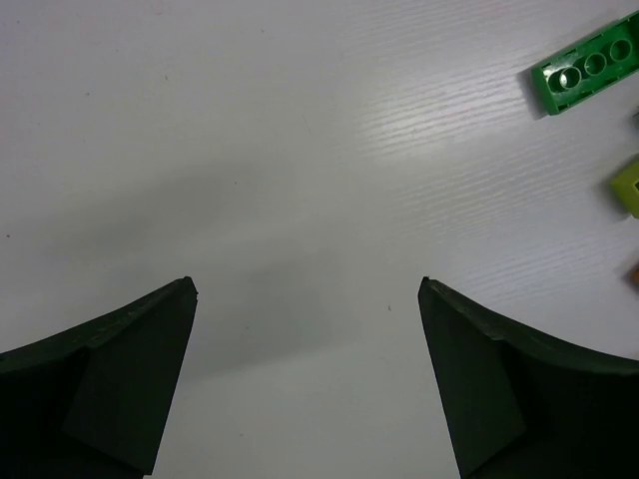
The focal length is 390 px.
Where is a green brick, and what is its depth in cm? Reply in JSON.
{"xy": [600, 60], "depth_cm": 23.3}
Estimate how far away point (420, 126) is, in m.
0.246
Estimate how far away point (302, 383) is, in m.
0.282
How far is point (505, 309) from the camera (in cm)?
27.2
